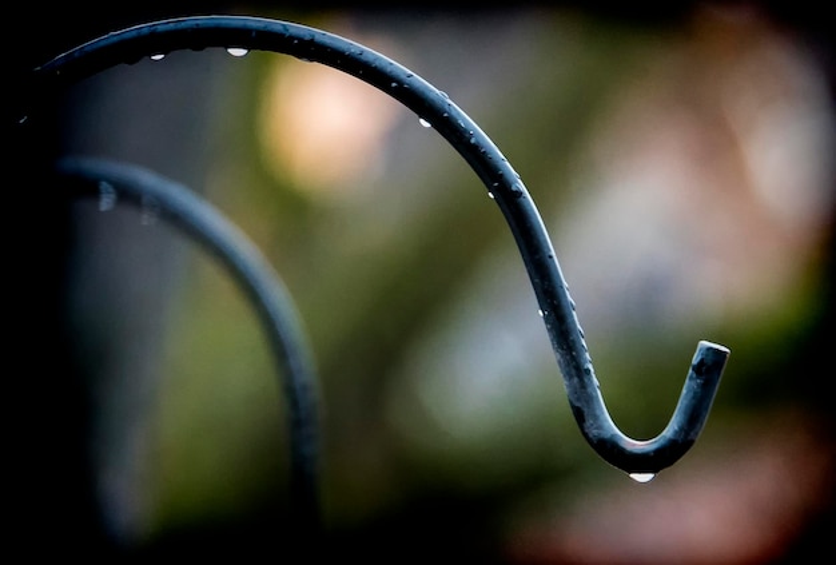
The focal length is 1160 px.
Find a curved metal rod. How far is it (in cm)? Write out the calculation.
Location: (485, 171)
Edge pixels: (159, 22), (704, 412)
Size in pixels = √((704 − 159)² + (412 − 22)²) = 670 px
True size ≈ 21.0 cm
Distance from the camera = focal length × true size ÷ size in pixels = 1160 × 21.0 ÷ 670 = 36.4 cm
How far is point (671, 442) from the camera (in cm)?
36.1
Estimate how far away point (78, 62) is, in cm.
36.2
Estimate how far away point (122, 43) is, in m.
0.361
